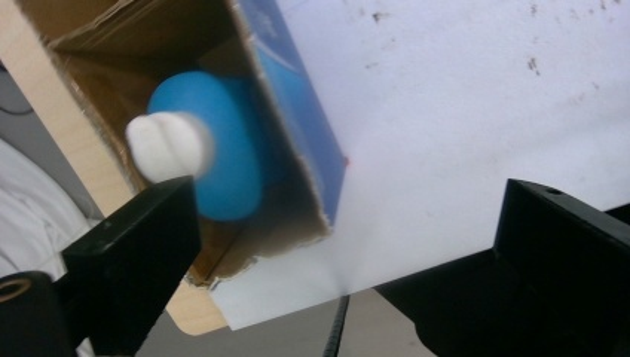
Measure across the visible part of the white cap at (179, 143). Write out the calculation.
Actual span: about 3.3 cm
Edges: (132, 151), (211, 139)
Span in the image = sqrt((211 - 132)^2 + (151 - 139)^2) = 80 px
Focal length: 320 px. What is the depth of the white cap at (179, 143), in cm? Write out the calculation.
Distance from the camera = focal length * actual span / span in the image = 320 * 3.3 / 80 = 13.2 cm
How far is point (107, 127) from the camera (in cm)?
17.4
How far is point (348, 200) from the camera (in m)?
0.34
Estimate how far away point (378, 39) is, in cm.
29.3
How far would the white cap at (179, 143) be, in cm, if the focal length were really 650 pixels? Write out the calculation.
Distance from the camera = focal length * actual span / span in the image = 650 * 3.3 / 80 = 26.8 cm
